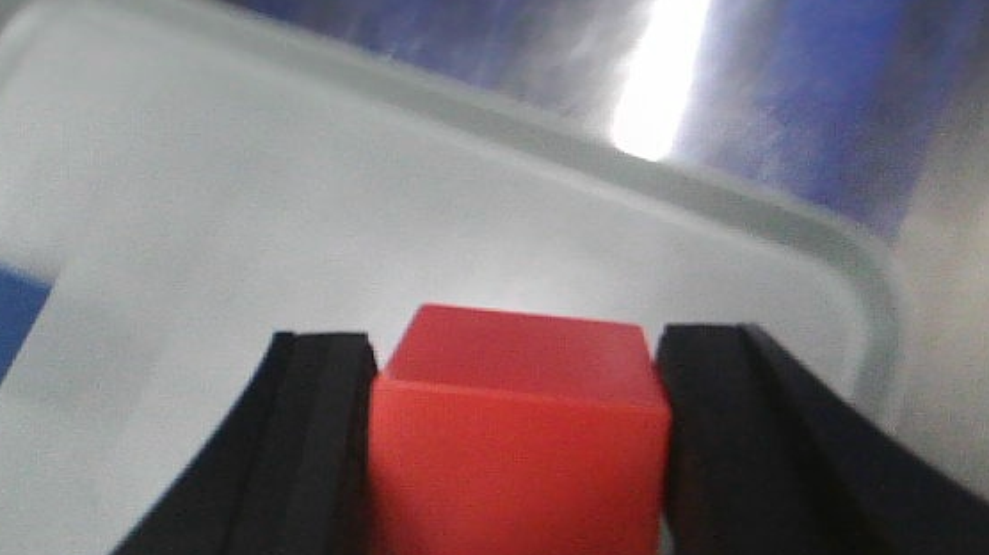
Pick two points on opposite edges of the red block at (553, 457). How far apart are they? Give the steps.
Actual size ≈ 3.3 cm
Endpoints: (370, 455), (665, 459)
Apparent size = √((665 - 370)² + (459 - 455)²) = 295 px
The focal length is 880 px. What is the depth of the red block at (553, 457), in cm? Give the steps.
Distance = focal length · actual size / apparent size = 880 · 3.3 / 295 = 9.8 cm
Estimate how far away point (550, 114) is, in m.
0.303
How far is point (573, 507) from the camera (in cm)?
9.9
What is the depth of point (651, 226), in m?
0.282
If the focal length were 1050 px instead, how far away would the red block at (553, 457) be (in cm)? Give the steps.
Distance = focal length · actual size / apparent size = 1050 · 3.3 / 295 = 11.7 cm
